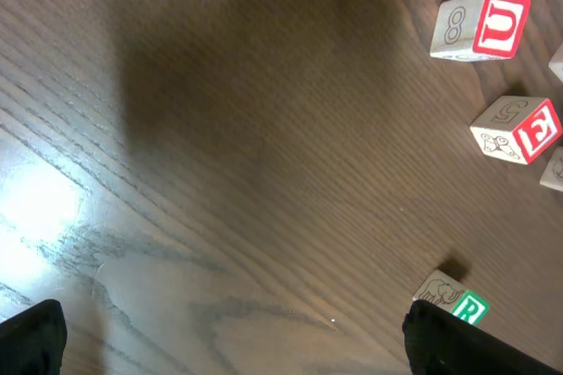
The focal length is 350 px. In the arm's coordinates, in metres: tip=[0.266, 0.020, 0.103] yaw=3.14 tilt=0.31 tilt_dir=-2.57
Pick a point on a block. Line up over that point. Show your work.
Block: pixel (479, 27)
Spot straight below the gripper: (176, 198)
Gap right in the image ≈ 0.159 m
Gap up in the image ≈ 0.093 m
Image right, in the arm's axes = (cos(yaw), sin(yaw)) = (cos(3.14), sin(3.14)) = (-1.000, 0.002)
Image up, in the arm's axes = (-sin(yaw), cos(yaw)) = (-0.002, -1.000)
Move = gap right × image right + gap up × image up = 0.159 × (-1.000, 0.002) + 0.093 × (-0.002, -1.000) = (-0.159, -0.093) m
New position = tip + move = (0.266, 0.020) + (-0.159, -0.093) = (0.107, -0.073) m
Length of the move = √((-0.159)² + (-0.093)²) = 0.184 m
Lined up already (within 0.02 m)? 0.184 ≥ 0.02, so no
